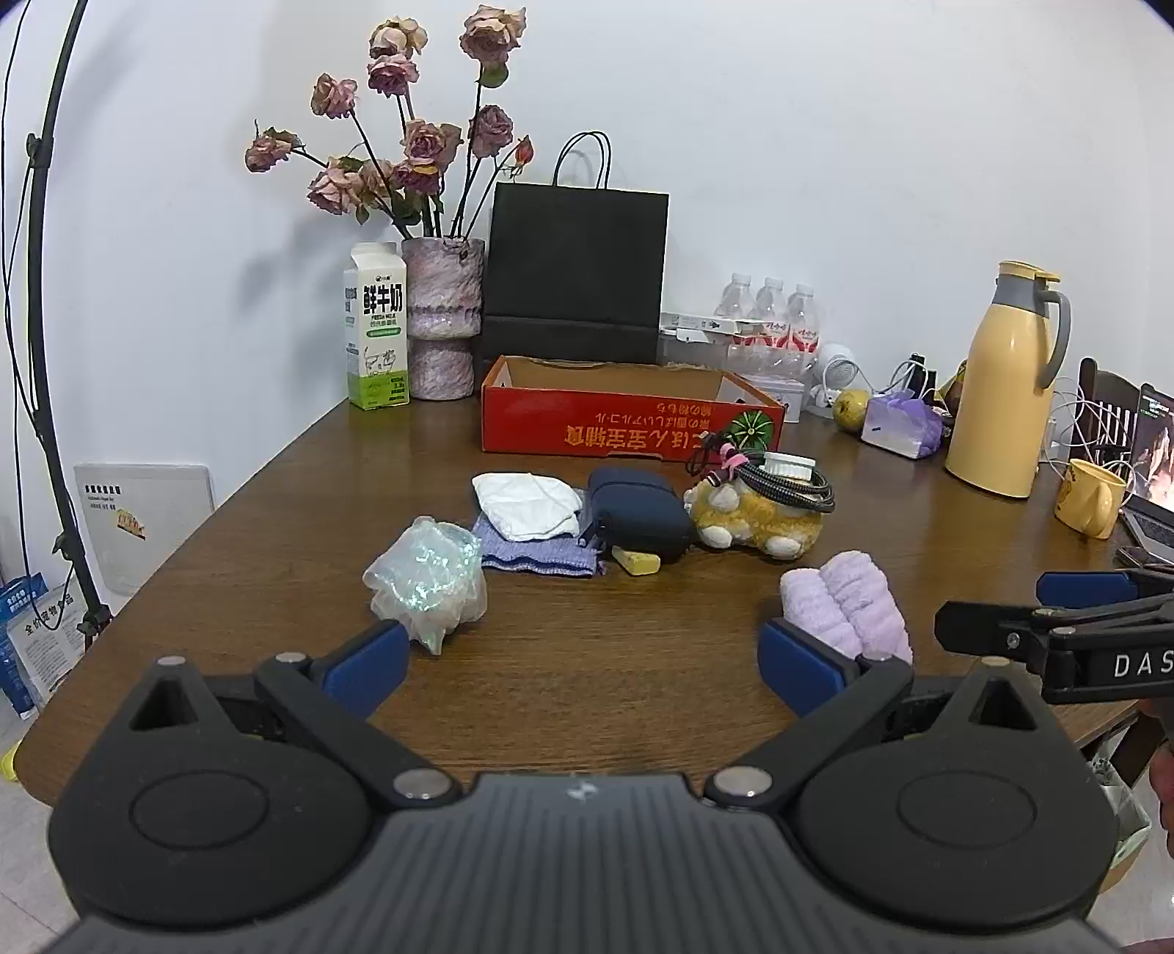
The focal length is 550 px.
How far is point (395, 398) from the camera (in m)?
0.738
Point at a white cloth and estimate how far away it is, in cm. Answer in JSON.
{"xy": [523, 508], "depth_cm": 40.9}
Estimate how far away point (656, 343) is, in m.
0.775
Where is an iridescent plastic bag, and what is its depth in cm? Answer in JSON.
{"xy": [430, 581], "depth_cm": 25.2}
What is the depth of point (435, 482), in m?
0.488
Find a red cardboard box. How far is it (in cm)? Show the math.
Location: (572, 409)
Edge pixels: (482, 403), (783, 417)
Size in the image = √((783 - 482)² + (417 - 403)²) = 301 px
Actual size ≈ 32.3 cm
Depth = focal length · actual size / size in the image = 550 · 32.3 / 301 = 59.0 cm
